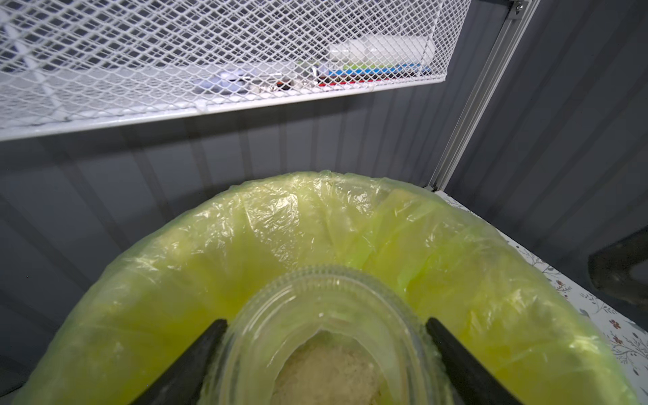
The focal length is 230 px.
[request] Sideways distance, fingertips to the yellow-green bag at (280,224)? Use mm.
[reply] Close to 37 mm left.
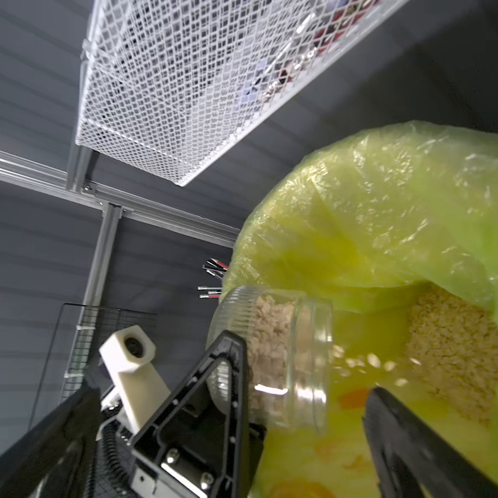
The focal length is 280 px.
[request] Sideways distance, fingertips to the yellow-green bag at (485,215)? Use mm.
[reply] Close to 119 mm right.
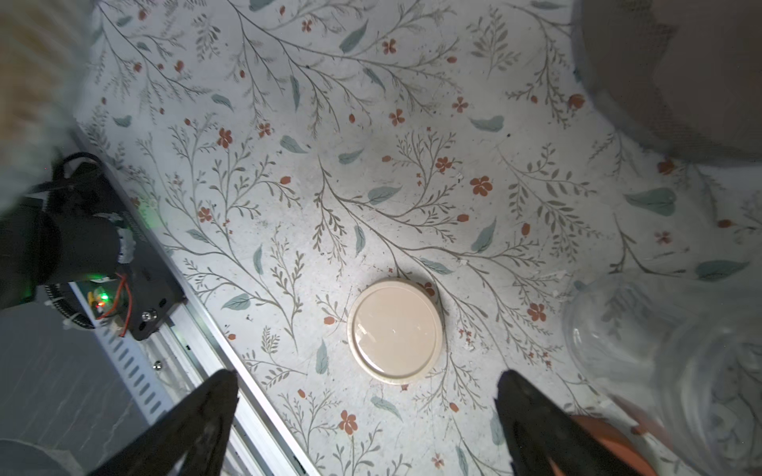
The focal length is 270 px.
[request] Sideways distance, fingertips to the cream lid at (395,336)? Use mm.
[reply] Close to 20 mm right.
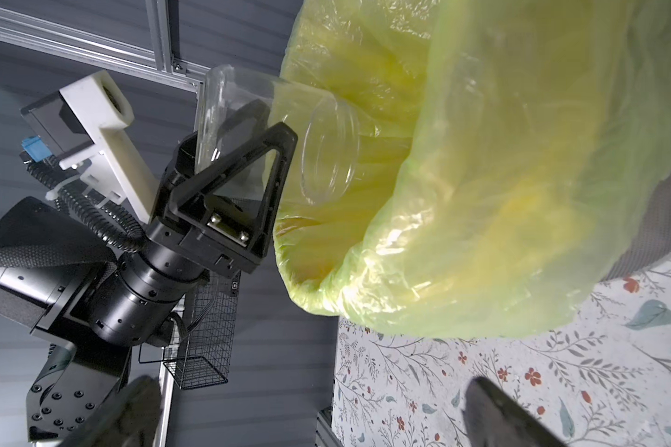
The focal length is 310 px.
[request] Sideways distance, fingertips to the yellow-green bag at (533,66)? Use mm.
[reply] Close to 64 mm right.
